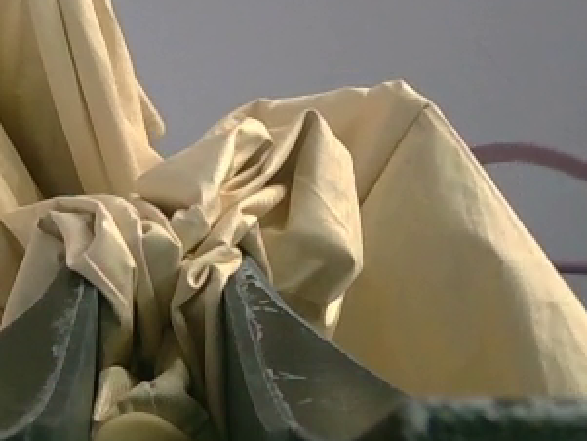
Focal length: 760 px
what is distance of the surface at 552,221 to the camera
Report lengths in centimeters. 83.4 cm
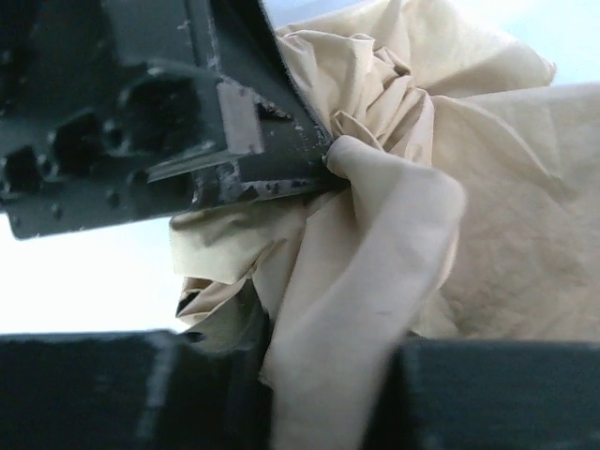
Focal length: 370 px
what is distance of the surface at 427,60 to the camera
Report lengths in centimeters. 15.4 cm
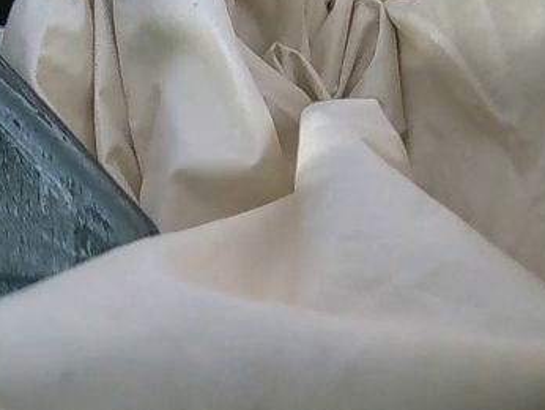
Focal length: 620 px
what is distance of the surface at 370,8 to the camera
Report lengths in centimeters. 14.3 cm
